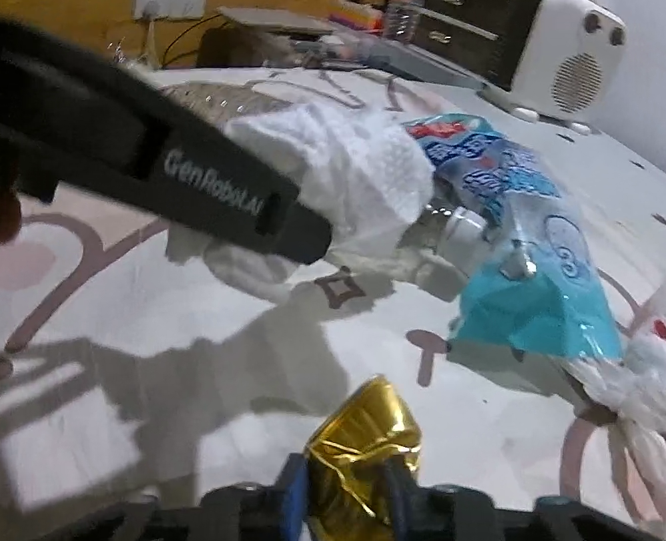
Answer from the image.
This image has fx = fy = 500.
### depth check: pixel (541,222) vs the tissue @ (367,175), which is farther
Pixel (541,222)

### depth check: the gold foil wrapper @ (364,449) vs pixel (601,43), which is farther
Pixel (601,43)

### depth check: pixel (241,447) vs pixel (658,335), which is farther
Pixel (658,335)

### depth check: pixel (78,490) vs pixel (418,127), which is farther
Pixel (418,127)

### From where this photo was taken, how far away is pixel (560,157)? A rough figure will do.
~0.61 m

### Find the real distance, not the image one, between the tissue @ (367,175) and the gold foil wrapper @ (364,449). A rough figure will do.
~0.09 m

